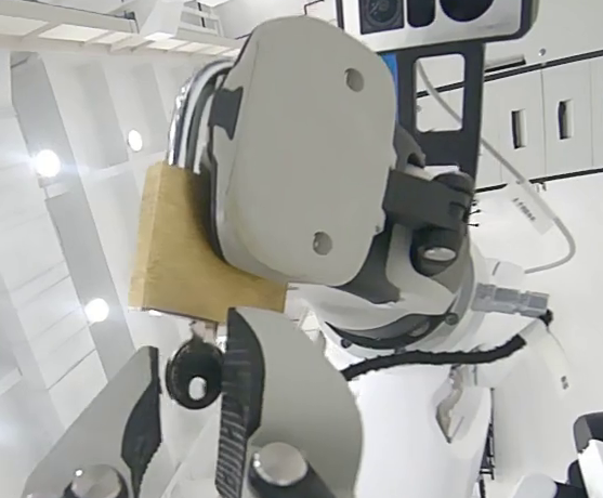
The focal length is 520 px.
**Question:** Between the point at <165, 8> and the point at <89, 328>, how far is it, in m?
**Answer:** 3.48 metres.

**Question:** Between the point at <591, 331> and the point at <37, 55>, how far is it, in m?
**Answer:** 4.70 metres.

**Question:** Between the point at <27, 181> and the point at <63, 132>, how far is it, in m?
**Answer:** 0.68 metres.

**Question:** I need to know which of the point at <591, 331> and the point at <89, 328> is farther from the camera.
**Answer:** The point at <89, 328>.

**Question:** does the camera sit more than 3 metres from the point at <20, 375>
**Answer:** Yes.

